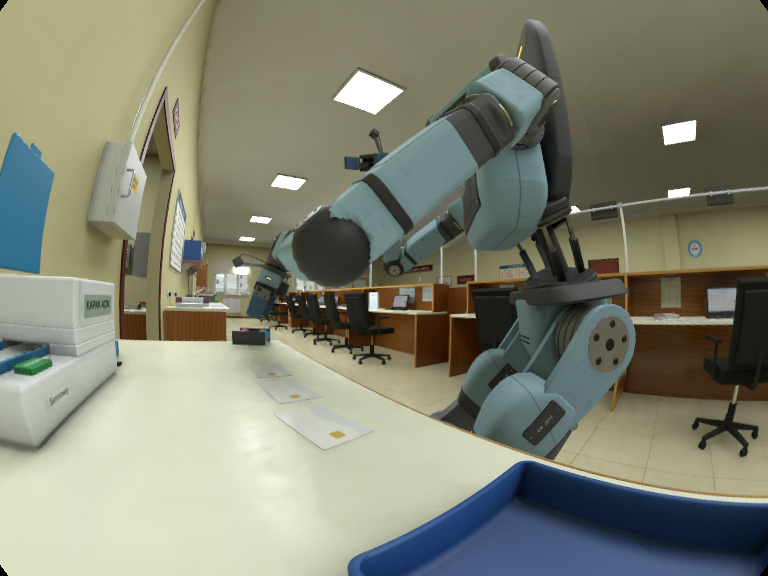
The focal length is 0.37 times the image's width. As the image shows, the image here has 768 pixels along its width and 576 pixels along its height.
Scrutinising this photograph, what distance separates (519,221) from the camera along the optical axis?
1.664 ft

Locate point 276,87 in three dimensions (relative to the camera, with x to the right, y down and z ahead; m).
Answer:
(-1.178, -2.197, 2.435)

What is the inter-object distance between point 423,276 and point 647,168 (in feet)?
34.807

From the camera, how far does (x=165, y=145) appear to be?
5.086 feet

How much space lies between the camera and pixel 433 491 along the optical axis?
0.139 metres

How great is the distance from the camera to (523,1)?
1208mm

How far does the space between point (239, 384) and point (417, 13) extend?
2679 mm

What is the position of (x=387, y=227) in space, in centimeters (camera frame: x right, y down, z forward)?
(0.4, -6.9, 31.8)

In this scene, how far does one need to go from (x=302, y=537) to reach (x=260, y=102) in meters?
3.730

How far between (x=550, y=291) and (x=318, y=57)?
2876 millimetres

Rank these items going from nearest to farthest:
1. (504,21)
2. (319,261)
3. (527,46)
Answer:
(319,261) < (527,46) < (504,21)

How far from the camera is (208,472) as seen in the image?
134mm

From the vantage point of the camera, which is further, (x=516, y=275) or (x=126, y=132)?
(x=516, y=275)

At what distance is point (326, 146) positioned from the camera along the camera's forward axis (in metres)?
3.885

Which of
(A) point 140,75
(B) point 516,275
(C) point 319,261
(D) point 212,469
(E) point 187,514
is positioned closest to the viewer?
(E) point 187,514

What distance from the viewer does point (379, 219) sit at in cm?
31.3

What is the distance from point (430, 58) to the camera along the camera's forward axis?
6.849 ft

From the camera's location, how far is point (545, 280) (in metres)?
0.626

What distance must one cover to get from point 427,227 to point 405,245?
11.5 cm

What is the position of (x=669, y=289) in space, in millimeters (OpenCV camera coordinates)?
(2595, 14, 1665)

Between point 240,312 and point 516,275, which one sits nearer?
point 516,275

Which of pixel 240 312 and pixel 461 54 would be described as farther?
pixel 240 312

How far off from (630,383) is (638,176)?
417.0cm
